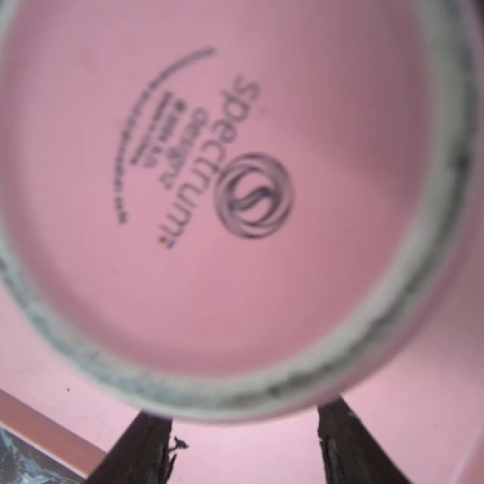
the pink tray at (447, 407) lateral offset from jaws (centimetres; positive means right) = +10.7
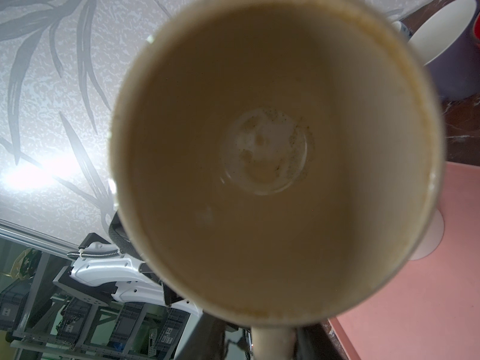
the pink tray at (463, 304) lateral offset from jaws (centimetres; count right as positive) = +20.5
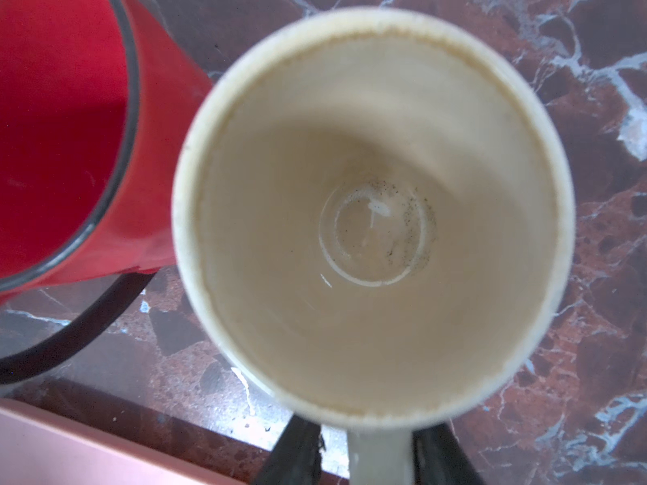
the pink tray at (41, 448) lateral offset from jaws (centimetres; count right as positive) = -18.0
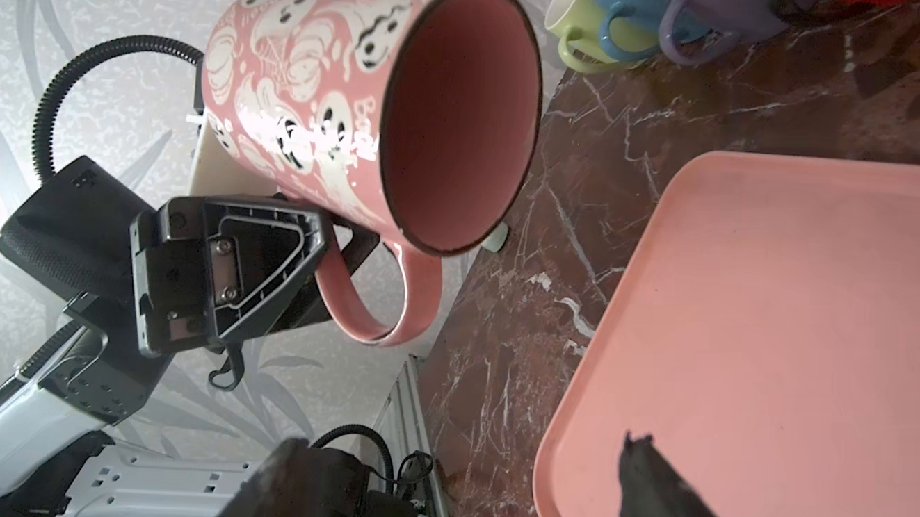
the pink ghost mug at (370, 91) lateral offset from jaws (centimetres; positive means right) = -2.6
